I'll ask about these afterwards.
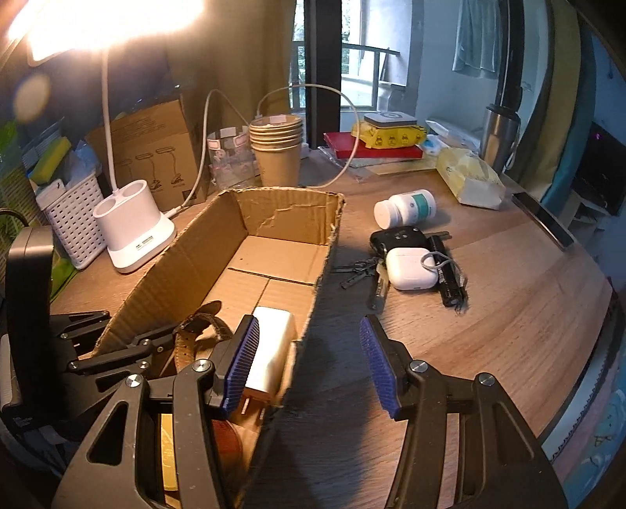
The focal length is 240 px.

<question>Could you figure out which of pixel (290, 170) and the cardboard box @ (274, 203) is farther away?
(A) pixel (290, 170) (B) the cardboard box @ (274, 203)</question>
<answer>(A)</answer>
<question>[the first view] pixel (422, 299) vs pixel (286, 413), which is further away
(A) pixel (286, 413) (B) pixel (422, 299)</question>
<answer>(B)</answer>
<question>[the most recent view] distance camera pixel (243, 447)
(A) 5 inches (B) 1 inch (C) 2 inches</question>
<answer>(A)</answer>
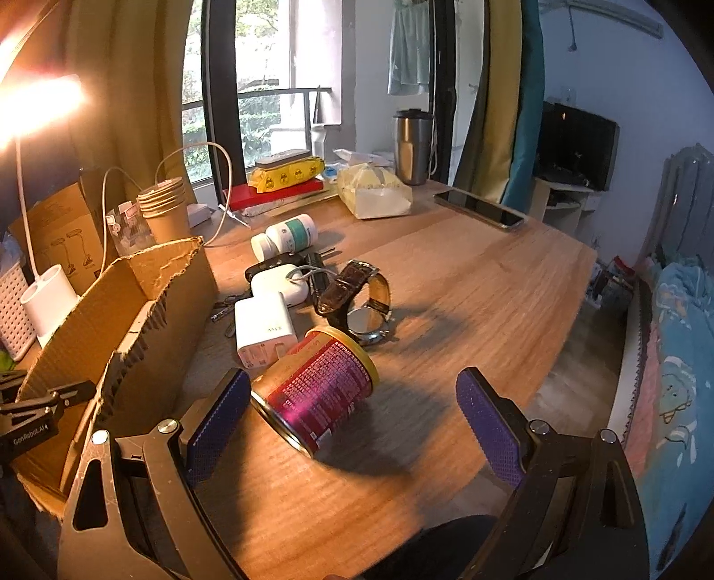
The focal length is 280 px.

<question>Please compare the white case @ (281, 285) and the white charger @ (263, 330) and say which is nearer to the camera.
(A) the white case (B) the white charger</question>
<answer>(B)</answer>
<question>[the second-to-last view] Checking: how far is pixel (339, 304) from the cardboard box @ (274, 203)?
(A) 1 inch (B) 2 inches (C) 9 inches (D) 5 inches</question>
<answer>(D)</answer>
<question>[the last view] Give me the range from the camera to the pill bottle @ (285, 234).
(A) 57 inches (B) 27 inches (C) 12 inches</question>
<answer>(C)</answer>
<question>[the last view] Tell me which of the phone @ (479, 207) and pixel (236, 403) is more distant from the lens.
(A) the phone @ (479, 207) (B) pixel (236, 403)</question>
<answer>(A)</answer>
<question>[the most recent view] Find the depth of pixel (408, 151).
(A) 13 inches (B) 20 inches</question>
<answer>(B)</answer>
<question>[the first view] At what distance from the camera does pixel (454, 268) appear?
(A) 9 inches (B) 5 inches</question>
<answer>(A)</answer>
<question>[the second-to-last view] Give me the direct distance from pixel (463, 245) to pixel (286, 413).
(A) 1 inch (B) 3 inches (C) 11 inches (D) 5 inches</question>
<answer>(C)</answer>
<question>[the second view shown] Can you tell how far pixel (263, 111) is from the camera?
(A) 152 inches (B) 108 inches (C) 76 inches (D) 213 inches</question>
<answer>(C)</answer>
